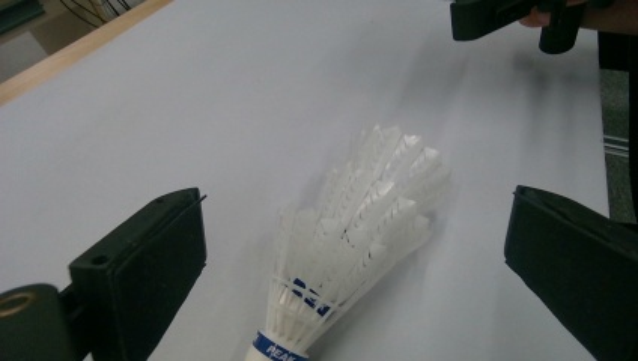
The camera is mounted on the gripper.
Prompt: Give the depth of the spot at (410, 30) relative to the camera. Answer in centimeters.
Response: 34.4cm

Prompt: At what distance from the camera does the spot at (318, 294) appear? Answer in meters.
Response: 0.144m

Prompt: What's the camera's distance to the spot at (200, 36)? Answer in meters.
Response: 0.377m

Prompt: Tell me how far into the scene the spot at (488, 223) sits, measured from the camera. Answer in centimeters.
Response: 19.5cm

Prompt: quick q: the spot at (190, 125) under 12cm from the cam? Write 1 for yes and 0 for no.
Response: 0

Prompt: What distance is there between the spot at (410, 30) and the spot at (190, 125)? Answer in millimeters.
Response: 243mm

